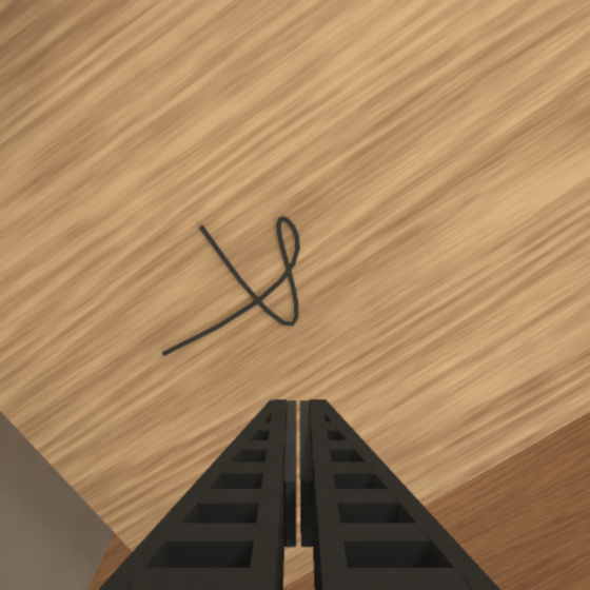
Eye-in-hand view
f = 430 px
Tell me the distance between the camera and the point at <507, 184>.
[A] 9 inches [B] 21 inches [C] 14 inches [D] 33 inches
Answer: C
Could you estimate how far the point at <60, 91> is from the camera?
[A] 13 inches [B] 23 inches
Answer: A
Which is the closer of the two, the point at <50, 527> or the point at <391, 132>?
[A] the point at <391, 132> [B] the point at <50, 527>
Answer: A
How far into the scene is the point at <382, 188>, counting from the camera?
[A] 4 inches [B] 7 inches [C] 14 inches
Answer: C
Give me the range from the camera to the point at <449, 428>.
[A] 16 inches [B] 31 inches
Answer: A
